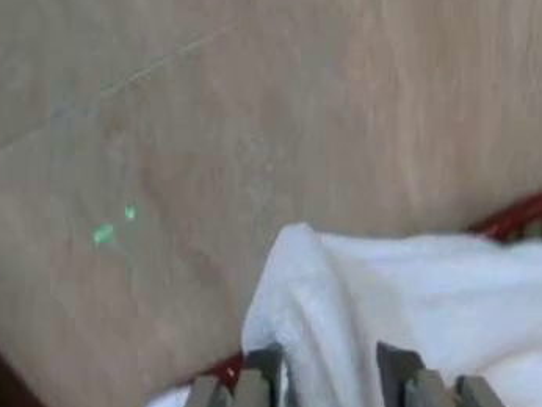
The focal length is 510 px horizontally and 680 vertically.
From where this photo was taken, how far away is the surface at x=393, y=47?
0.314 meters
What distance separates the surface at x=143, y=96 from the camera?
0.296 meters
From the camera, how far is the surface at x=476, y=0?
0.310 meters
How far do you reckon the surface at x=143, y=96 is from the surface at x=541, y=191?
0.308 meters
Give me the depth of the surface at x=541, y=191.
0.393 meters
Quick one: depth of the surface at x=263, y=22?
0.291 meters
